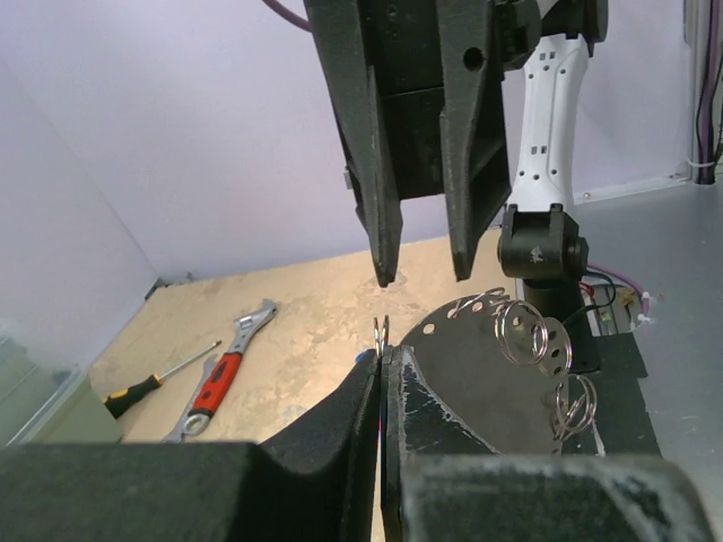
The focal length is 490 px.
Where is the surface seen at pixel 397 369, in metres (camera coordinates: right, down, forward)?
(0.010, 0.026, 0.126)

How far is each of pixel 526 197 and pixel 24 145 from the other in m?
0.817

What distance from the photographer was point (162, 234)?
1.010 meters

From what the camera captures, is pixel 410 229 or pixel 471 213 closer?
pixel 471 213

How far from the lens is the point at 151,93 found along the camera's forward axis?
32.77 inches

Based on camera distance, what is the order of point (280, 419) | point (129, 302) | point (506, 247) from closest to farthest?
point (506, 247) → point (280, 419) → point (129, 302)

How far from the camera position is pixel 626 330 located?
515mm

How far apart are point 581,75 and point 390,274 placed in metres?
0.447

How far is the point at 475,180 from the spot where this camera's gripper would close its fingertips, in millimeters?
93

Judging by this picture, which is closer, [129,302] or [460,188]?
[460,188]

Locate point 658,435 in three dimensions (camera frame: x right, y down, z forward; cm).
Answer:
(26.6, 14.8, 40.8)

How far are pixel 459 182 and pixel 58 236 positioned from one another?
2.949ft

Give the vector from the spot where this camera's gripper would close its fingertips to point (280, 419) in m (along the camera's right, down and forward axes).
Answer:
(-0.105, 0.156, 0.458)

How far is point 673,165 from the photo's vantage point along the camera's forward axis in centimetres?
71.1

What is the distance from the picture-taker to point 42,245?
2.796 ft

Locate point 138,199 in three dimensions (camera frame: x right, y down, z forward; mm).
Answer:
(-418, -136, 970)

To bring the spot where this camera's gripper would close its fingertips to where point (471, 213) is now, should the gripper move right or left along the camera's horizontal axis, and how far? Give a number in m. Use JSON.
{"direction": "right", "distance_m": 0.033}

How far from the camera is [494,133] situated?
207 millimetres

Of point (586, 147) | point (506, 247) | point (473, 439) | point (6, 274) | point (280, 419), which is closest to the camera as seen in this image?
point (473, 439)

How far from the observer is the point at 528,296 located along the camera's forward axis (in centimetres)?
55.3

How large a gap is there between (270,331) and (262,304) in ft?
0.237

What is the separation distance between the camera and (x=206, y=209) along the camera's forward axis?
3.119 ft

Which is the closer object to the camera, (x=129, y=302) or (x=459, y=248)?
(x=459, y=248)

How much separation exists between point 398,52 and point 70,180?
896mm

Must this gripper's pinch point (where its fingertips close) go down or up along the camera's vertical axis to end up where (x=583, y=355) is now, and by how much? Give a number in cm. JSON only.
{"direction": "down", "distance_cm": 6.7}

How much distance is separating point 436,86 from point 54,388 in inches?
23.60

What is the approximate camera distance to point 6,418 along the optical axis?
556 millimetres
